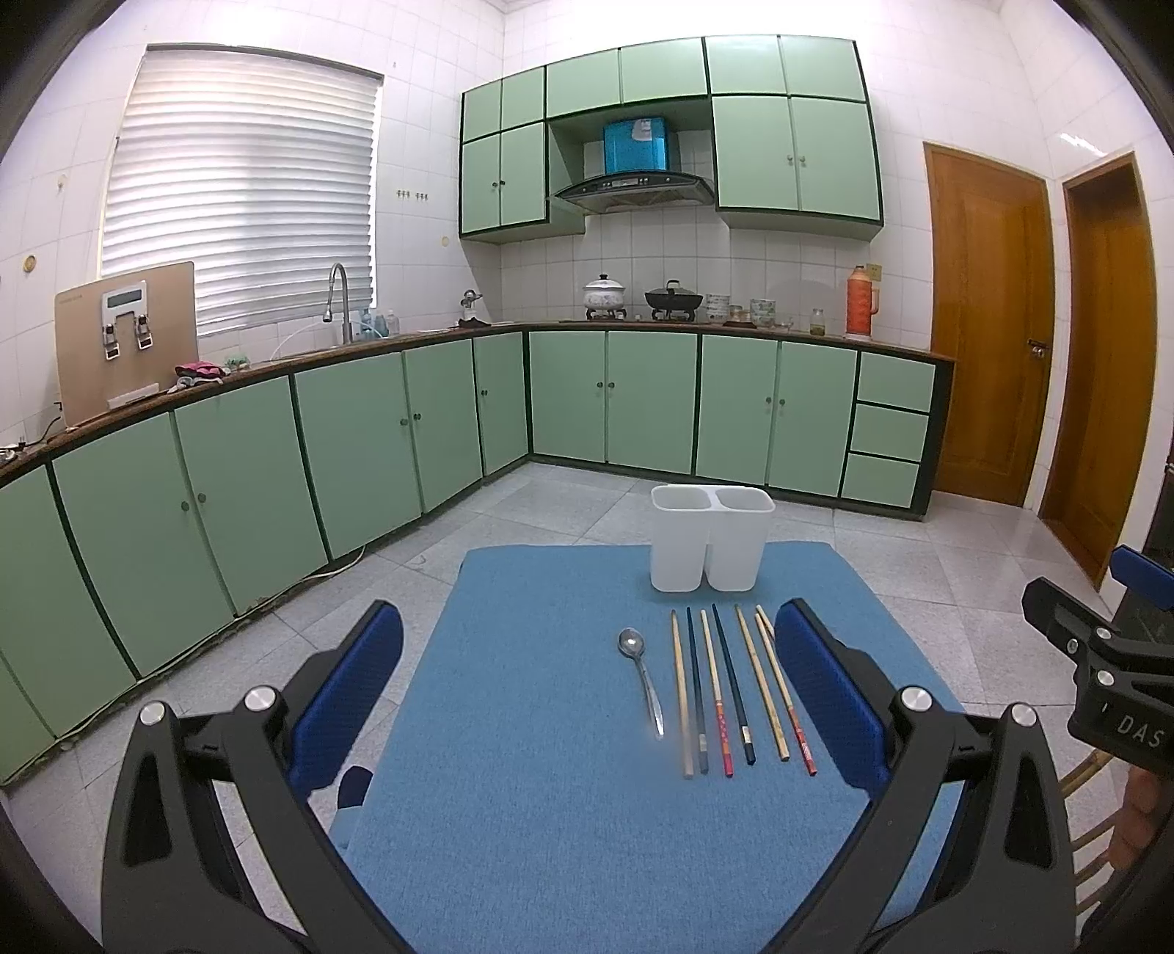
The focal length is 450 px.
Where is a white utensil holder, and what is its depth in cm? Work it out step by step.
Position in the image: (711, 531)
Opposite edges: (712, 586), (713, 485)
Apparent span = √((713 - 712)² + (586 - 485)²) = 101 px
Actual span ≈ 12.9 cm
Distance from the camera = focal length × actual span / apparent span = 450 × 12.9 / 101 = 57.5 cm
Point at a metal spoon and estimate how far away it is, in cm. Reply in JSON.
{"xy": [629, 641], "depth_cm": 46.9}
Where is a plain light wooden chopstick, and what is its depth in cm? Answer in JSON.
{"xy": [772, 713], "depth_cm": 35.9}
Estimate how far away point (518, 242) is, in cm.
272.0
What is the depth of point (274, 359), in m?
1.513
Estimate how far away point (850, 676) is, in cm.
7.4
